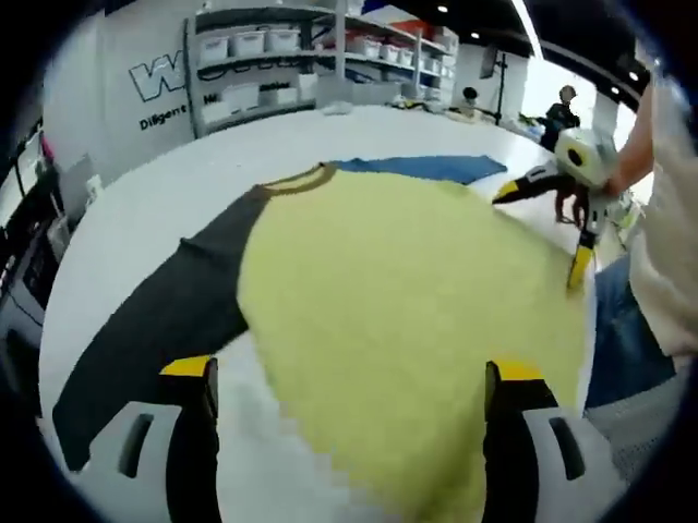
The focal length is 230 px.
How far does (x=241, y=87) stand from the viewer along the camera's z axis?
5.014 feet

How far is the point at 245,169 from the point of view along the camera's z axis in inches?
14.83

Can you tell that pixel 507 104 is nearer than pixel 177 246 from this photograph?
No

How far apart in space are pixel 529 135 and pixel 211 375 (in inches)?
136.17

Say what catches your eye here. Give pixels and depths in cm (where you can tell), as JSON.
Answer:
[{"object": "wall", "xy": [159, 77]}, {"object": "big white worktable", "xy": [164, 207], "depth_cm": 28.9}]

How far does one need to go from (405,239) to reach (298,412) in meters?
0.186

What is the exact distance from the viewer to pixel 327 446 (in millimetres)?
102

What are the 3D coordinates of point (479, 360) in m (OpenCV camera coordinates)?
(0.093, 0.073, 0.142)

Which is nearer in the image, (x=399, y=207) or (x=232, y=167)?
(x=399, y=207)

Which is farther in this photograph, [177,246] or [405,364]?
[177,246]

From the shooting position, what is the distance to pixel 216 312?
0.161 metres

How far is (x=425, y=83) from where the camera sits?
3262mm

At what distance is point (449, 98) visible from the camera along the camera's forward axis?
368.0cm

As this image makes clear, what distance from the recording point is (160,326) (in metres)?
0.144

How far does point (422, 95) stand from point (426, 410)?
14.151 feet

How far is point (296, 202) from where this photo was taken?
0.914 ft

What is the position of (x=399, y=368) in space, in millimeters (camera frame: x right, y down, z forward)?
(30, 71, 140)

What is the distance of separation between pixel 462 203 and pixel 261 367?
31.6cm
